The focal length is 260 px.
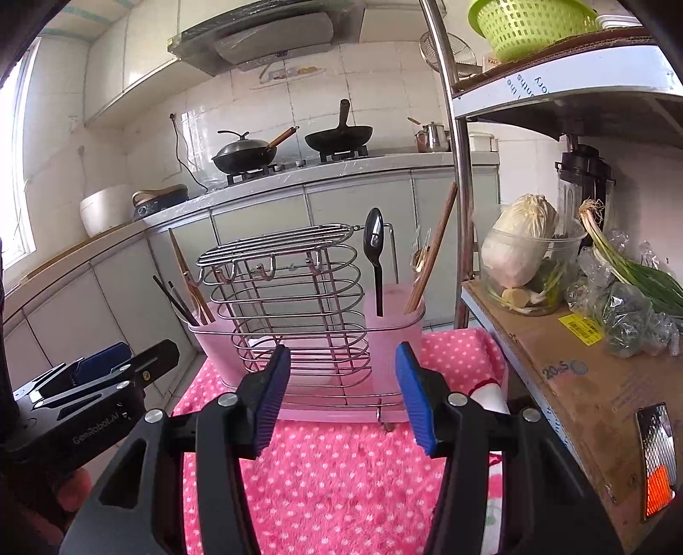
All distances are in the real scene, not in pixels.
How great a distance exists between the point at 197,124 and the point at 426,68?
141.9 centimetres

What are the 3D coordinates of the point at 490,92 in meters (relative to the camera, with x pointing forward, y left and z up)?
(0.260, -0.213, 0.274)

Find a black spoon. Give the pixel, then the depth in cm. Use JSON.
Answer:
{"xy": [375, 252], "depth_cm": 24.3}

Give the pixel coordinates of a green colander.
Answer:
(529, 25)

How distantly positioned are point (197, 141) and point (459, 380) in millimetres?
1739

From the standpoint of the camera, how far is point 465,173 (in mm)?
447

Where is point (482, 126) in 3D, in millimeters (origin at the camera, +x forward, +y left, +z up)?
(869, -603, 670)

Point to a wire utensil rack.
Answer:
(290, 299)

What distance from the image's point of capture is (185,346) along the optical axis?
3.848 ft

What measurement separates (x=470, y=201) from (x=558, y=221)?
0.196m

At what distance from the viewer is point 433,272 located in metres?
1.050

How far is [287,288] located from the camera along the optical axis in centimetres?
107.3

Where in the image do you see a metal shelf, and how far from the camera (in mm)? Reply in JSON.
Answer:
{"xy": [555, 333], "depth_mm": 318}

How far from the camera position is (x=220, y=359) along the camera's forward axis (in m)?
0.294

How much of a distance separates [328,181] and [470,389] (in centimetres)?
80.7

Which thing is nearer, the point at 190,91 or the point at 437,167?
the point at 437,167

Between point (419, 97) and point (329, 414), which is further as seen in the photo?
point (419, 97)

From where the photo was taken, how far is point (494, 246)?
0.384 meters

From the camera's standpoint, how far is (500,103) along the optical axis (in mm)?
248

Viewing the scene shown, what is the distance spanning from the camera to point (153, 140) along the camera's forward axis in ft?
4.027

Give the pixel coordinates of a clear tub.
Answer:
(525,255)

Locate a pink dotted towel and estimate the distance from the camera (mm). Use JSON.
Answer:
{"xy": [333, 469], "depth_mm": 247}

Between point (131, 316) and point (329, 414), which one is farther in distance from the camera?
point (131, 316)
